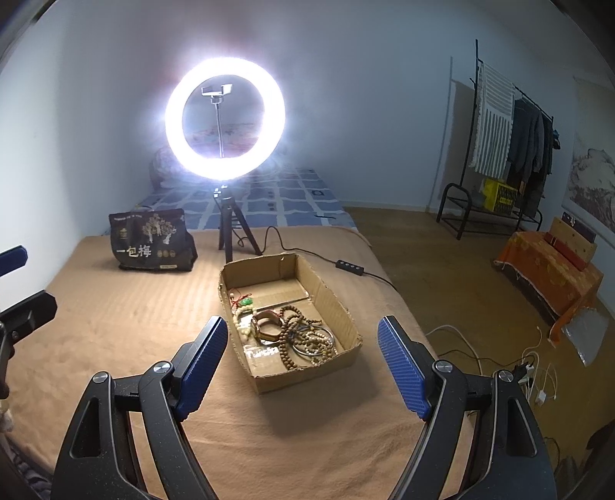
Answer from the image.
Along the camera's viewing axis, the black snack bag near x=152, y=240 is 487 millimeters out.
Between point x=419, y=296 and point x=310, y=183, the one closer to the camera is point x=419, y=296.
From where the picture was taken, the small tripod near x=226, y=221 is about 504 millimeters away.
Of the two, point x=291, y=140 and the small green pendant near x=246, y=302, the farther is point x=291, y=140.
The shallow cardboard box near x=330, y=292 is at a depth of 401 millimeters.
